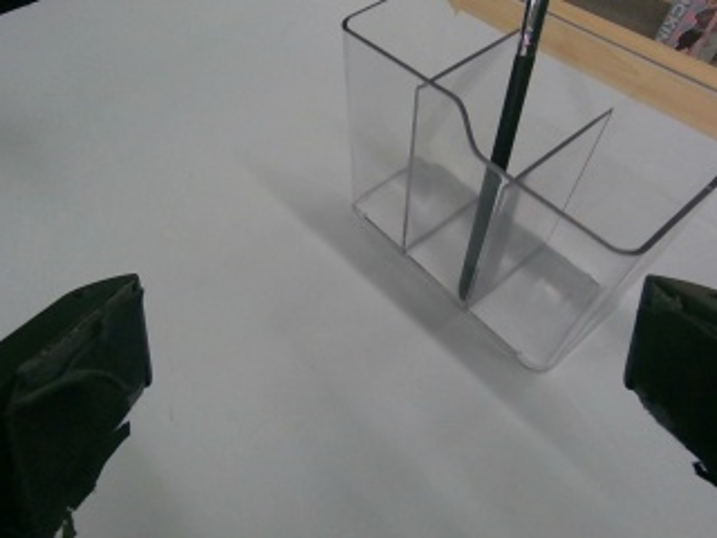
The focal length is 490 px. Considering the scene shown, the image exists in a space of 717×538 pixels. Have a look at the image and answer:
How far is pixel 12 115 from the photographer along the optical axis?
311 mm

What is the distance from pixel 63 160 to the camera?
286 mm

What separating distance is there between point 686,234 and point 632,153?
0.092 m

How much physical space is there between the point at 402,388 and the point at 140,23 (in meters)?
0.345

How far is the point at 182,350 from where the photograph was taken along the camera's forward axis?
21.6cm

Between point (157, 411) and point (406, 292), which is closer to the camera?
point (157, 411)

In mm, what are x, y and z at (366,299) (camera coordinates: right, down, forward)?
(3, 14, 229)

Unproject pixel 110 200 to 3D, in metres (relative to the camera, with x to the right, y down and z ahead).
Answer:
(-0.139, -0.038, 0.267)

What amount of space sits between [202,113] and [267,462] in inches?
8.72

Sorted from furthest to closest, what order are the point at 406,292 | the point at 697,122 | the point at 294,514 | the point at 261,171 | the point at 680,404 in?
the point at 261,171
the point at 406,292
the point at 294,514
the point at 697,122
the point at 680,404

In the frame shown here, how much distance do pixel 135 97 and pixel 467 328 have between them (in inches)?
10.29

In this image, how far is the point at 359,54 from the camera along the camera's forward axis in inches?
6.92

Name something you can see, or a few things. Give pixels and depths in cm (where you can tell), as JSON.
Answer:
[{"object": "clear plastic organizer", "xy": [637, 214]}, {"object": "pen", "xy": [494, 169], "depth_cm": 15.4}]

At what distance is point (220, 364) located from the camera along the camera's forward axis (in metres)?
0.212

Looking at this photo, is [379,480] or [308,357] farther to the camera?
[308,357]

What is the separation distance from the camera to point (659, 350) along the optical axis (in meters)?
0.081

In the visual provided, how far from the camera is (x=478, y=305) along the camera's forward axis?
8.43 inches

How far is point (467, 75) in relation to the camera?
0.176m
